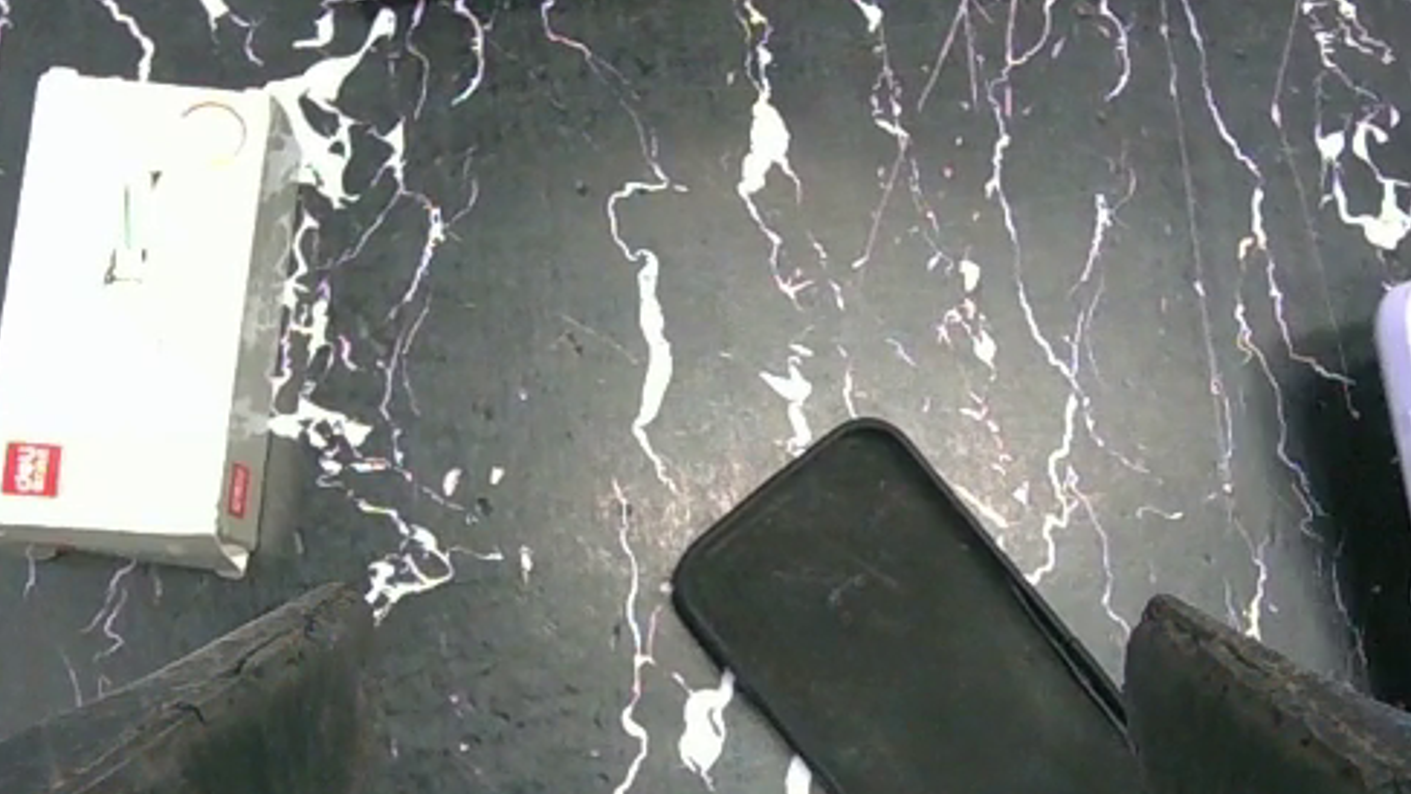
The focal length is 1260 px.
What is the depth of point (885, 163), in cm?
35.8
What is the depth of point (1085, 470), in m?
0.35
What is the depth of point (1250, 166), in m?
0.37
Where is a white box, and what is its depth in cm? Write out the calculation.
Location: (137, 323)
Opposite edges: (110, 555), (178, 87)
Size in the image = √((178 - 110)² + (555 - 87)²) = 473 px
Real size ≈ 11.3 cm
Depth = focal length · real size / size in the image = 1260 · 11.3 / 473 = 30.1 cm
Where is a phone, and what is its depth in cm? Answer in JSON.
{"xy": [888, 641], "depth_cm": 33.2}
